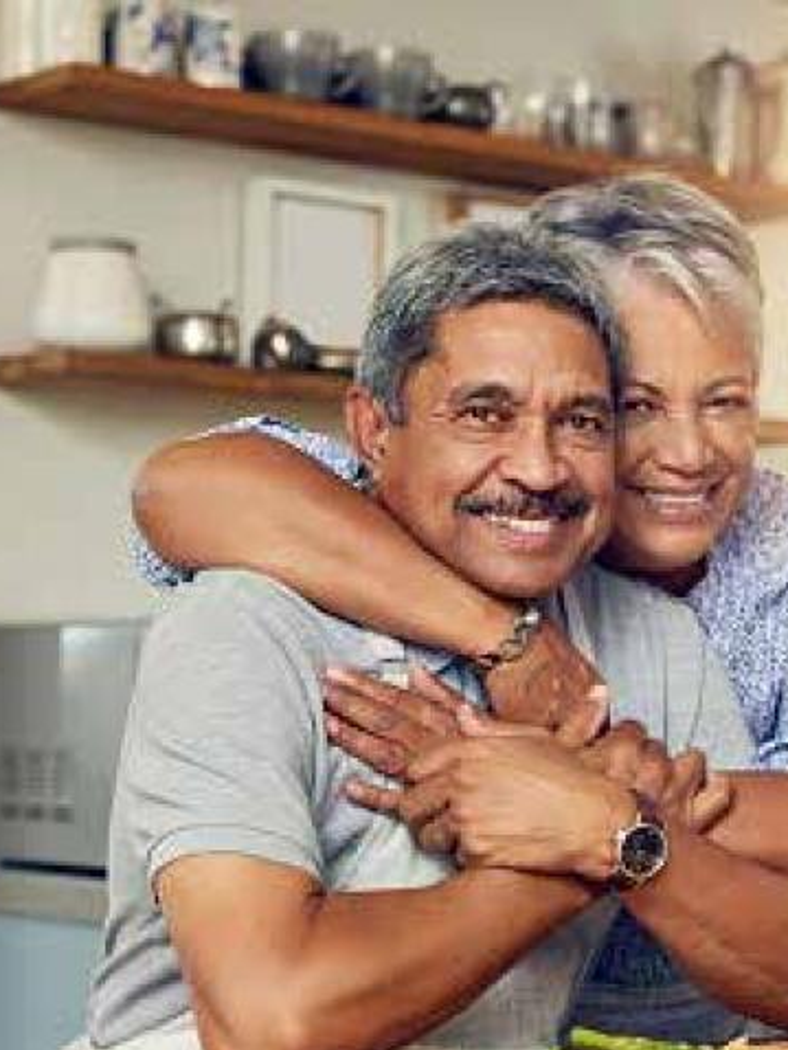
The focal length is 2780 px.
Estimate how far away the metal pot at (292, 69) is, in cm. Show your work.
Edge pixels: (243, 65), (341, 65)
True size ≈ 14.9 cm
Size in pixels = 341 − 243 = 98 px
Depth = focal length × true size / size in pixels = 2780 × 14.9 / 98 = 422.7 cm
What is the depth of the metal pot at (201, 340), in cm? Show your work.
Edge pixels: (152, 332), (239, 338)
True size ≈ 12.9 cm
Size in pixels = √((239 − 152)² + (338 − 332)²) = 87 px
Depth = focal length × true size / size in pixels = 2780 × 12.9 / 87 = 412.2 cm
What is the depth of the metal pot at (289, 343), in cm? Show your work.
Edge pixels: (251, 353), (319, 353)
True size ≈ 10.3 cm
Size in pixels = 319 − 251 = 68 px
Depth = focal length × true size / size in pixels = 2780 × 10.3 / 68 = 421.1 cm
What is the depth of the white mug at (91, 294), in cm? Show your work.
Edge pixels: (29, 313), (152, 312)
True size ≈ 17.8 cm
Size in pixels = √((152 − 29)² + (313 − 312)²) = 123 px
Depth = focal length × true size / size in pixels = 2780 × 17.8 / 123 = 402.3 cm
